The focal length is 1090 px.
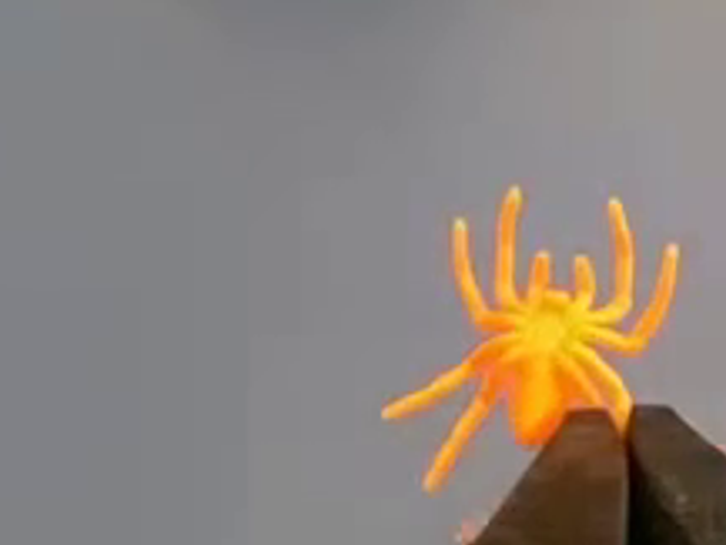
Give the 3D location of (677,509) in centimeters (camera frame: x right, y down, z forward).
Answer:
(2.4, 1.8, 7.9)

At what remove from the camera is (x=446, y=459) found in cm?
22.9

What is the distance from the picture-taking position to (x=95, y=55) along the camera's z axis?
0.252 m

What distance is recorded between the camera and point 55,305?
217 millimetres

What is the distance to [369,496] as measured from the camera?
21.9 centimetres

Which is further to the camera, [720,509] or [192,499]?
[192,499]

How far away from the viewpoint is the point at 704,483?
0.083 m

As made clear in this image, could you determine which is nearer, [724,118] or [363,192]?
[363,192]

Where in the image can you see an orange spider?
(543, 332)

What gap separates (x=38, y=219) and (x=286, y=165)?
5.7cm

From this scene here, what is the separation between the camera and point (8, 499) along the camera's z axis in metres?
0.195

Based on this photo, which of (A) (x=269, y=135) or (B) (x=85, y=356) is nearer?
(B) (x=85, y=356)

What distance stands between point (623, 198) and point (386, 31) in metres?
0.078

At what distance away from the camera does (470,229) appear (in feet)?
0.874

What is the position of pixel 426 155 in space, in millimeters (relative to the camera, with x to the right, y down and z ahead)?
(17, -29, 274)

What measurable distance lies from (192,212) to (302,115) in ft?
0.138

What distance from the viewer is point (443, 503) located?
0.733 feet

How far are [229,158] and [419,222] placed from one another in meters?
0.047
